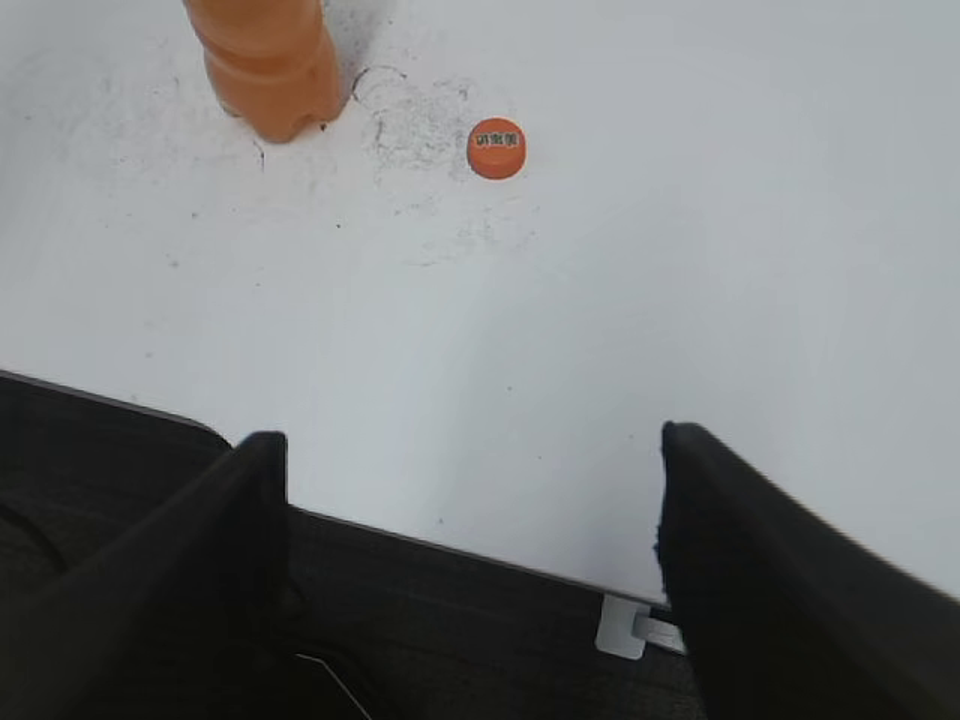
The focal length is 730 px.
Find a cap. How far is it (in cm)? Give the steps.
Pixel: (497, 149)
Opposite edges: (496, 117), (496, 179)
Size in pixels = 179 - 117 = 62 px
Real size ≈ 3.1 cm
Distance from the camera = focal length × real size / size in pixels = 730 × 3.1 / 62 = 36.5 cm
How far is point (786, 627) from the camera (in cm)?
7.7
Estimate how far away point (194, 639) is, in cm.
8.3
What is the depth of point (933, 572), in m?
0.288
